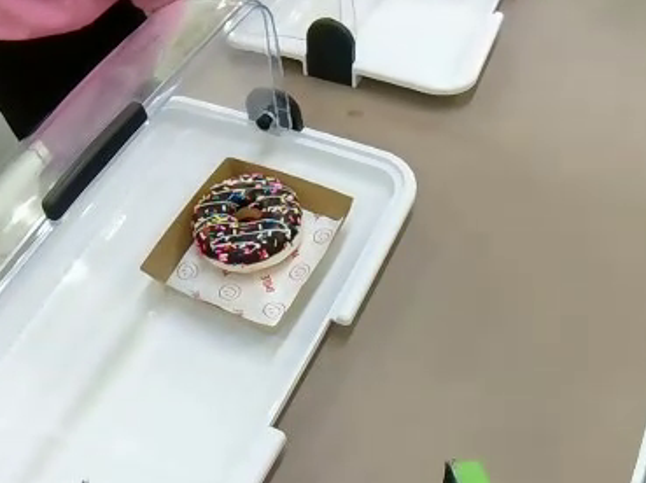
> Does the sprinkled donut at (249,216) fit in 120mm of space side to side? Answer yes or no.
yes
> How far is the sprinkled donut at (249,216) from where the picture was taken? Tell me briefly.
About 522mm.
